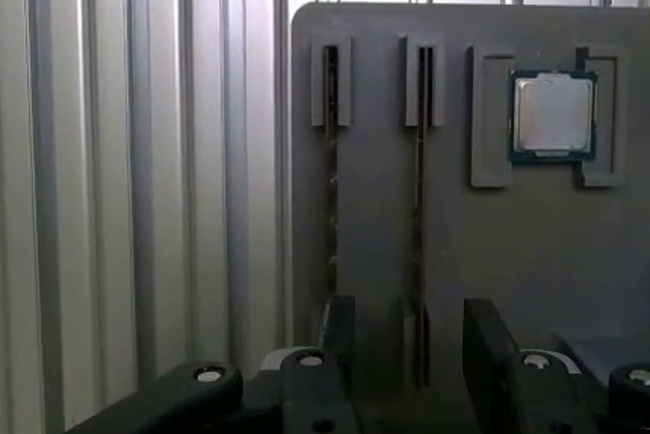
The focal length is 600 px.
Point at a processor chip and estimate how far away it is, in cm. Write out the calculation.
Pixel: (554, 103)
Endpoints: (554, 73), (554, 159)
Size in pixels = 159 − 73 = 86 px
True size ≈ 3.5 cm
Distance from the camera = focal length × true size / size in pixels = 600 × 3.5 / 86 = 24.4 cm
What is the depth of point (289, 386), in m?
0.101
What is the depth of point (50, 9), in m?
0.245
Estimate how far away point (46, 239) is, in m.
0.251
